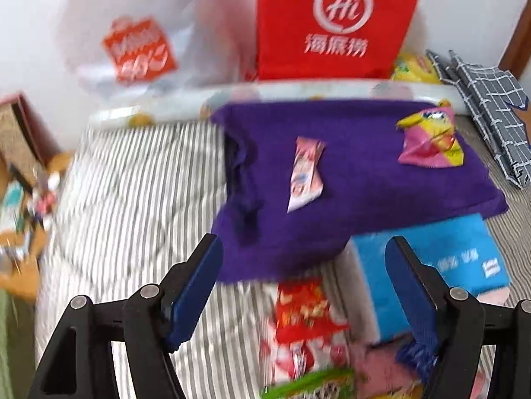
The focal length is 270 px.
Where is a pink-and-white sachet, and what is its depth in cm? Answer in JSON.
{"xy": [306, 173], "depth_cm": 26.8}
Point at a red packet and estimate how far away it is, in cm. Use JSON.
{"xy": [303, 307], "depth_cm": 18.2}
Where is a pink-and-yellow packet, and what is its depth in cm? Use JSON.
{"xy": [428, 138], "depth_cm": 31.5}
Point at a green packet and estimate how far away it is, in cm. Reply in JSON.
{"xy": [311, 398], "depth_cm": 13.2}
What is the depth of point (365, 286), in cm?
17.8
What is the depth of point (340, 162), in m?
0.328
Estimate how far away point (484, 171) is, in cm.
30.5
